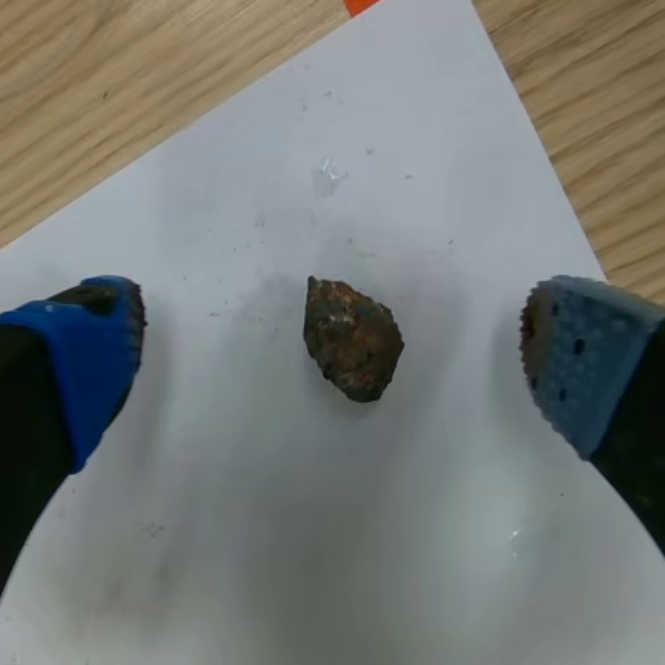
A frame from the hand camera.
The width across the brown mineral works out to 0.021 meters.
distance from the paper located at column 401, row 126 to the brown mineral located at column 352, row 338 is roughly 0.045 meters
